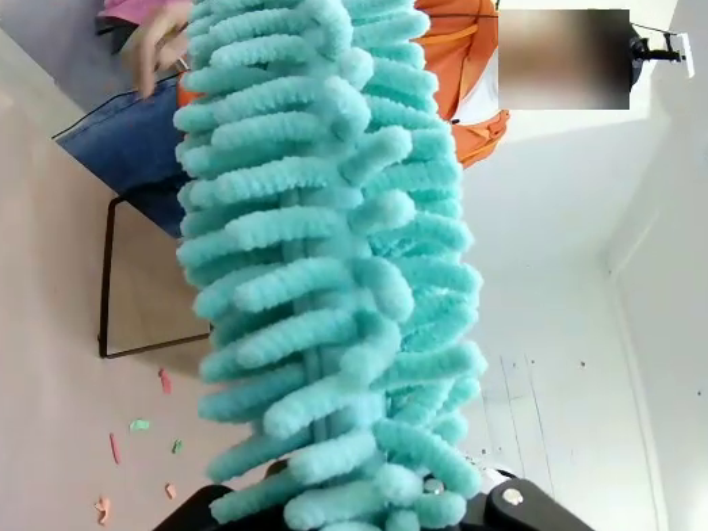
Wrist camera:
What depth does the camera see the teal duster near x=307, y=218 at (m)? around 0.10 m
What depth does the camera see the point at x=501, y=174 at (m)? around 2.96 m
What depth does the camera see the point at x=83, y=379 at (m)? around 0.46 m
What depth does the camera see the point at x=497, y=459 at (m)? around 3.82 m
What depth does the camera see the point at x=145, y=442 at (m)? around 0.53 m
